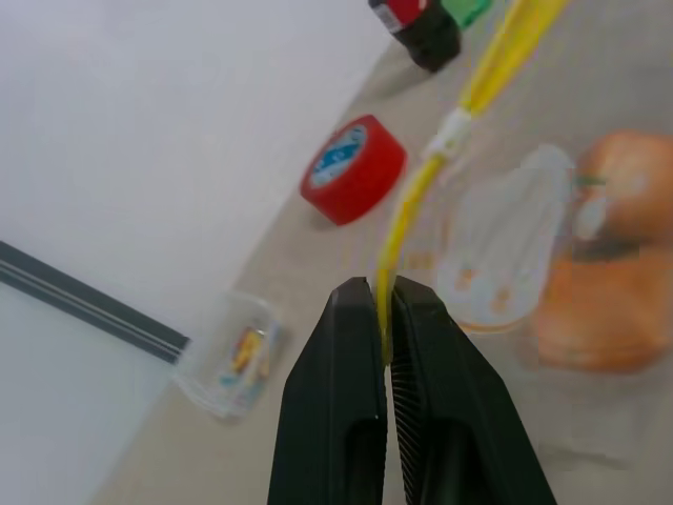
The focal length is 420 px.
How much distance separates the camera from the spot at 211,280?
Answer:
0.733 meters, roughly.
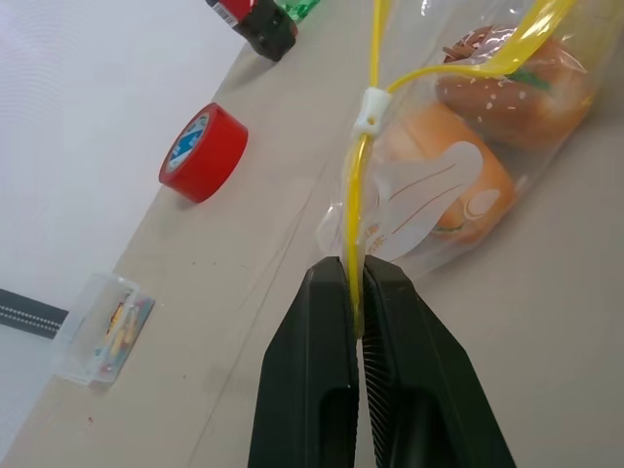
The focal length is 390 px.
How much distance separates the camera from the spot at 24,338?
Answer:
0.650 meters, roughly.
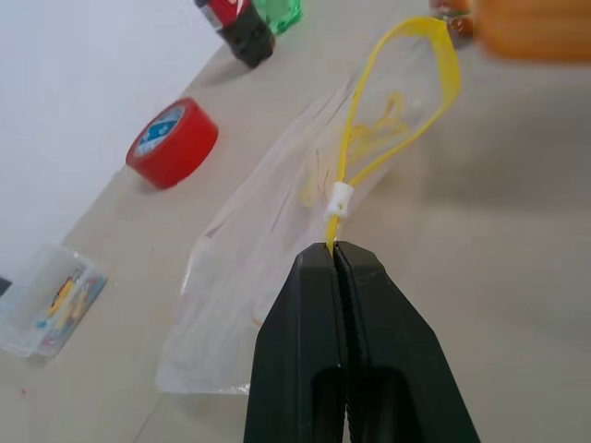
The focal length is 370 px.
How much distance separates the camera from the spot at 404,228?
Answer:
0.195 meters, roughly.
